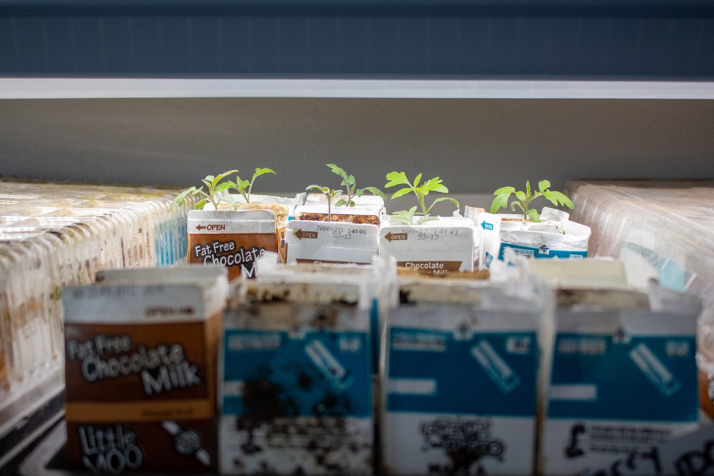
What's the depth to the soil-filled carton located at (348, 273)? Give it in cm. Round it.

About 34 centimeters.

What's the depth to the row of cartons located at (373, 237)? Give it in cm. Round it.

About 47 centimeters.

What is the distance between the camera and the spot at (238, 167)? Give it in cm. Round it.

About 65 centimeters.

Which is further off, the spot at (523, 354) or the spot at (656, 21)?

The spot at (656, 21).

I'd like the distance from the camera to the milk carton planter located at (234, 224). Give it in cm. Round it.

About 48 centimeters.

How distant is the spot at (238, 167) from the soil-filled carton located at (348, 273)? Give it in cm. Round it.

About 34 centimeters.

